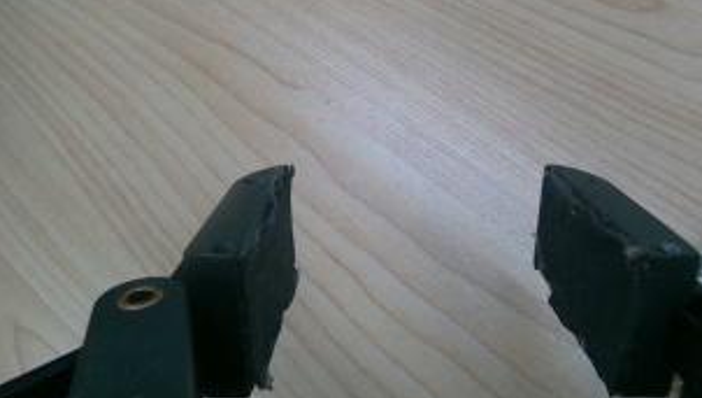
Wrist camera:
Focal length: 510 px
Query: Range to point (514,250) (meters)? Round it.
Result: Looks like 0.15 meters.
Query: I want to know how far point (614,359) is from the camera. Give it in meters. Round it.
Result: It's about 0.07 meters away.
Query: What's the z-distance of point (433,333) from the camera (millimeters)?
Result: About 144 millimeters.
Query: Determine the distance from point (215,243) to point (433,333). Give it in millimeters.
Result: Around 90 millimeters.
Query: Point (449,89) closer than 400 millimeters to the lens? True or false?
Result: True
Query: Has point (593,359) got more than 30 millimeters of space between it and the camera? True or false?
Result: True
